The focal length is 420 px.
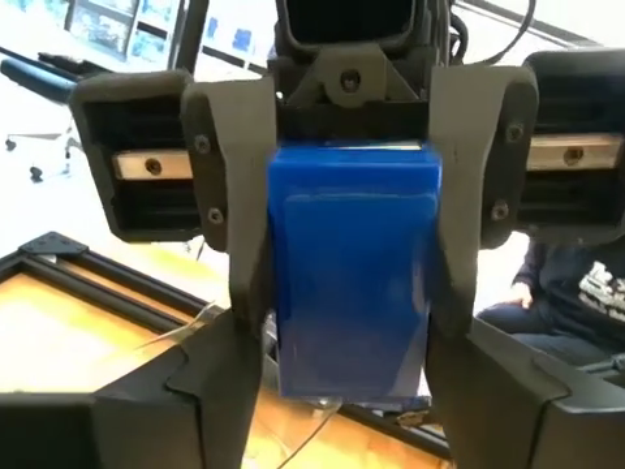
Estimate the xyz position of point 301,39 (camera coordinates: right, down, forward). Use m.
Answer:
(-0.004, -0.067, 0.145)

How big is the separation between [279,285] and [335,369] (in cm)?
2.6

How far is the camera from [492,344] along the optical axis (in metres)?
0.076

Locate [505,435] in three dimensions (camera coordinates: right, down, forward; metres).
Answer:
(0.031, 0.032, 0.067)

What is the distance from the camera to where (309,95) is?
0.141 m

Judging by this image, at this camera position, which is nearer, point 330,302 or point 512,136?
point 330,302

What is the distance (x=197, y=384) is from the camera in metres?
0.061

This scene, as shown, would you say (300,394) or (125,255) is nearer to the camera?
(300,394)

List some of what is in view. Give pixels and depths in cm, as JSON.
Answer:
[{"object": "blue block", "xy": [352, 266], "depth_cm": 9.0}]

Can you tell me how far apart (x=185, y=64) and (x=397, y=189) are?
95.7 cm

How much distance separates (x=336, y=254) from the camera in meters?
0.089

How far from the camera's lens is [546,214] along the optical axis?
0.146 m

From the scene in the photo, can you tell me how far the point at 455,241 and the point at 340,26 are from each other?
9.6 cm

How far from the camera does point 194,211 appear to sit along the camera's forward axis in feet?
0.530

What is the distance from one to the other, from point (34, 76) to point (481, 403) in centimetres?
273.4

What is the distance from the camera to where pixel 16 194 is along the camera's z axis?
85.46 inches

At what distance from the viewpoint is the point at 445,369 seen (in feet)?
0.286

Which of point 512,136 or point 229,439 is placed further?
point 512,136
